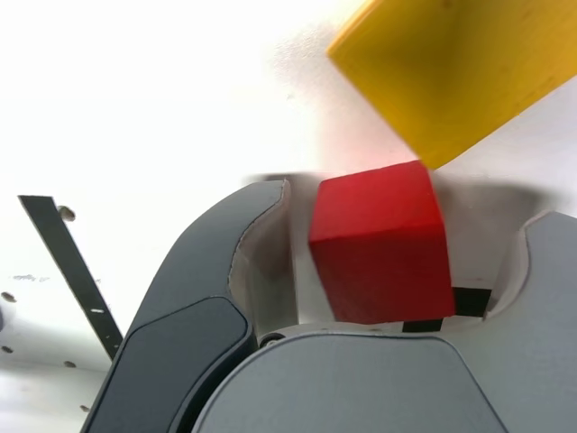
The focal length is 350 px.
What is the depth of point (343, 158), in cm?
13.4
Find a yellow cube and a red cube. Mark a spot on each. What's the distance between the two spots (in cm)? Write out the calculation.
Yellow cube: pixel (460, 72), depth ≈ 7.7 cm
Red cube: pixel (384, 244), depth ≈ 10.3 cm
Difference across the image ≈ 4.1 cm
Depth difference = 10.3 - 7.7 = 2.6 cm
Distance = sqrt(difference across the image^2 + depth difference^2) = sqrt(4.1^2 + 2.6^2) = 4.9 cm
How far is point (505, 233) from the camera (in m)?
0.139
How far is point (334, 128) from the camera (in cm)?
12.8
